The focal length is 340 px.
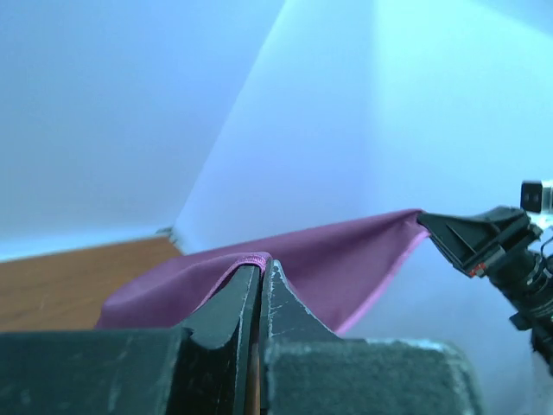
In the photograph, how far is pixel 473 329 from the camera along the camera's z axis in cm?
72.8

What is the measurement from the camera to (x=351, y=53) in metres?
0.82

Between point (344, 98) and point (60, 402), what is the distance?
0.88 m

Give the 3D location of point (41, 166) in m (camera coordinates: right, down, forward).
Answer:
(-0.487, -0.089, 0.672)

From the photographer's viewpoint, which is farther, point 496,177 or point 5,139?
point 496,177

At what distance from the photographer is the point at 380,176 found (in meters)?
0.81

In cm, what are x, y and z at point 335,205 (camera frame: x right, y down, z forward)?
(13.7, -1.3, 86.4)

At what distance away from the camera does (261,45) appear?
36.81 inches

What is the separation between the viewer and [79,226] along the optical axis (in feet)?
2.77

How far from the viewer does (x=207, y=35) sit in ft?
2.56

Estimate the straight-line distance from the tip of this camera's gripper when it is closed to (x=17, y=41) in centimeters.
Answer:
62.2

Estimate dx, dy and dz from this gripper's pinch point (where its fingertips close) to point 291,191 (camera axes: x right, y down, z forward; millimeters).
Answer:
(34, -76, 774)

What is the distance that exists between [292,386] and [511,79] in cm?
84.6

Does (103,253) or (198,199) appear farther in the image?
(198,199)

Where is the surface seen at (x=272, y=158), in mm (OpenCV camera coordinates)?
(-27, -145, 948)

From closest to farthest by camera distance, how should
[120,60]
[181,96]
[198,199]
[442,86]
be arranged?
1. [120,60]
2. [442,86]
3. [181,96]
4. [198,199]

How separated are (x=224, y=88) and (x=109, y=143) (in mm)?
342

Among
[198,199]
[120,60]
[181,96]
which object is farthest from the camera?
[198,199]

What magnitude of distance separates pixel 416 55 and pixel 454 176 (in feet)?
0.94

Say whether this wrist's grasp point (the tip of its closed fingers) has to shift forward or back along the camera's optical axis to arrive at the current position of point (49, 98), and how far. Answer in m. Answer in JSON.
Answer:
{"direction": "forward", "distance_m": 0.457}

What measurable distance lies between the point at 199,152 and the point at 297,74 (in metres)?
0.37

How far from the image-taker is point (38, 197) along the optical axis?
70.8 cm

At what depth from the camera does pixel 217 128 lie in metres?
1.01

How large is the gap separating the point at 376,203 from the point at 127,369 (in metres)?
0.82

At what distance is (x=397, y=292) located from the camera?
0.80 meters

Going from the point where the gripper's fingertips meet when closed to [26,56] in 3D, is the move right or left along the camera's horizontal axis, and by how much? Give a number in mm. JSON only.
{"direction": "left", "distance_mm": 408}

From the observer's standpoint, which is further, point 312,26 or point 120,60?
point 312,26
